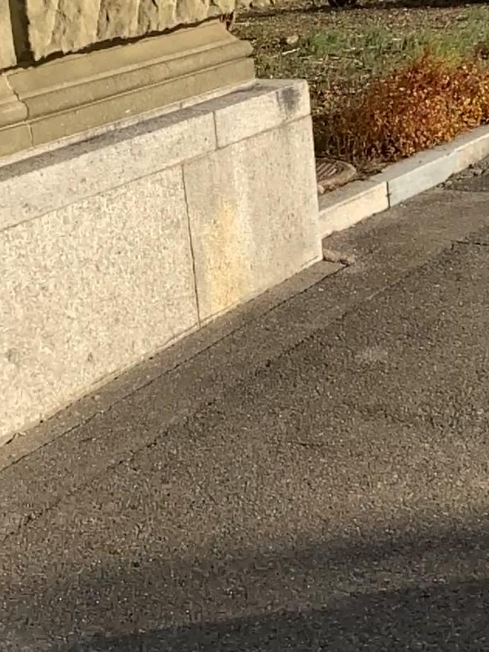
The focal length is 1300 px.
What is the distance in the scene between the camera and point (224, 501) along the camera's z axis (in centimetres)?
321

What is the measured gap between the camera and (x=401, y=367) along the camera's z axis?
388 cm

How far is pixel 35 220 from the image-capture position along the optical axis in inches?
143

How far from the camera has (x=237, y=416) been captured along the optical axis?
3662mm

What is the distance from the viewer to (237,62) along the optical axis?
4519 mm

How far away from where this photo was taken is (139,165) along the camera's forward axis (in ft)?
13.1

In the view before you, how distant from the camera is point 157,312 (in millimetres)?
4199

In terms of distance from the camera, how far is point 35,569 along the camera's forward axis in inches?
117
